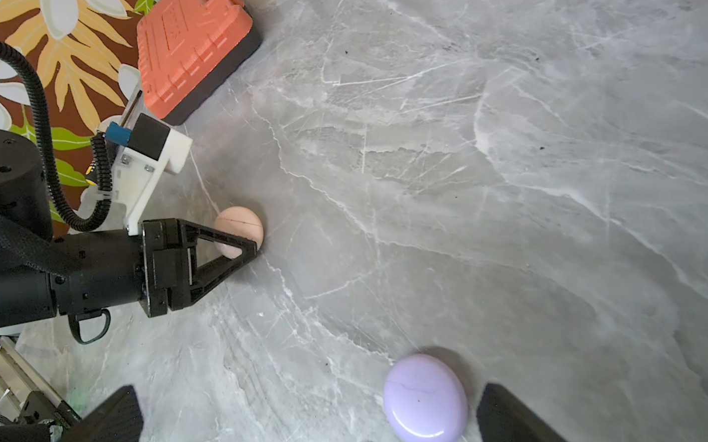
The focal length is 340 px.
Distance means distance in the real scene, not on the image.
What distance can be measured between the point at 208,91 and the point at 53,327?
15.94 inches

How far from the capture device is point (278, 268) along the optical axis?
312 millimetres

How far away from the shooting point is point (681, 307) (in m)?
0.201

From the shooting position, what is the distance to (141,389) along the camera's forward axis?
1.086 feet

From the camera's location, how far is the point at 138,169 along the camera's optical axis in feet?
0.791

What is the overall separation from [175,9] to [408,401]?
608 mm

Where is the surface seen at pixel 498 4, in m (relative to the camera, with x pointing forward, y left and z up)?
(0.316, -0.124, 0.179)

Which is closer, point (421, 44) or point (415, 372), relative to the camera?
point (415, 372)

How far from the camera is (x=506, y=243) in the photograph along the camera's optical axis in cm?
24.4

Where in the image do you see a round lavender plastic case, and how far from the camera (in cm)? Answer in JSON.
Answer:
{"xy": [426, 402], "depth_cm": 20.9}

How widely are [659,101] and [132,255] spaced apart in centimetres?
37.0

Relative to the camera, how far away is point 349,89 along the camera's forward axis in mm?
356

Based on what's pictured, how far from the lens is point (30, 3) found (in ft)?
1.638

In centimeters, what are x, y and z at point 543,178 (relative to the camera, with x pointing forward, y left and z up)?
(25.0, -12.5, 2.7)

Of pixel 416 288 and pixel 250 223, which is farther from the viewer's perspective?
pixel 250 223

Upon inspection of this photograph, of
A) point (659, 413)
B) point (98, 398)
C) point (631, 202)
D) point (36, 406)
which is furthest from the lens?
point (36, 406)

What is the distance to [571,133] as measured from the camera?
0.829 ft

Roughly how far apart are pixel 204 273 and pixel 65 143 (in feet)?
1.765
